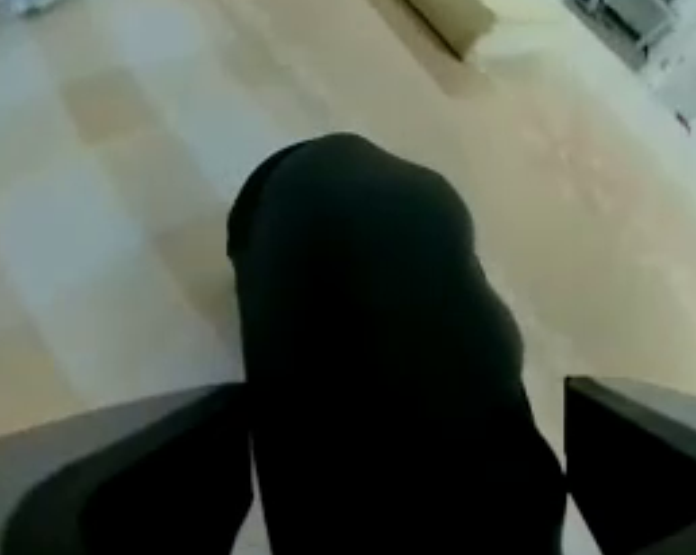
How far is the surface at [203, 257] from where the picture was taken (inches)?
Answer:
~5.1 inches
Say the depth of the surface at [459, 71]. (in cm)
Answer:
~24.2 centimeters
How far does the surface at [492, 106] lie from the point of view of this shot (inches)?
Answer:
~9.5 inches
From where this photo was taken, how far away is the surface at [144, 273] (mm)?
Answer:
~121 millimeters
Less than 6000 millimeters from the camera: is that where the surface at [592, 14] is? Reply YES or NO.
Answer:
YES
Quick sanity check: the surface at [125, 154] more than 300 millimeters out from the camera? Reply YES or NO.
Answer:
NO
